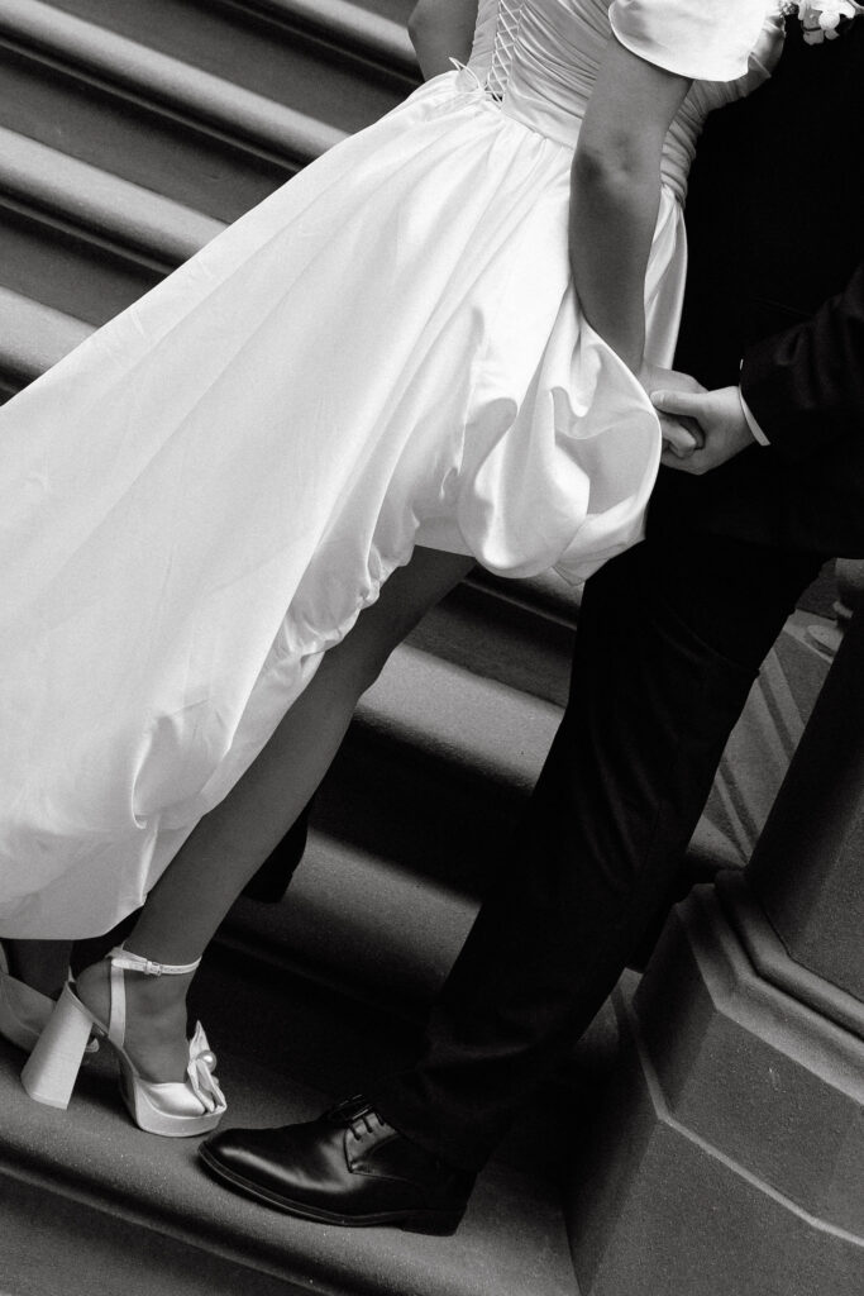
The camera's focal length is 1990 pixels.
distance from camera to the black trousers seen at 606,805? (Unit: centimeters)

205.2 cm

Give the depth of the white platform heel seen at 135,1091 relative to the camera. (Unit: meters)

2.073 m

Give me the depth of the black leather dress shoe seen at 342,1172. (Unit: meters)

2.061 m

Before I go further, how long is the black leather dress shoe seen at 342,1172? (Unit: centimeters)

28.1 cm

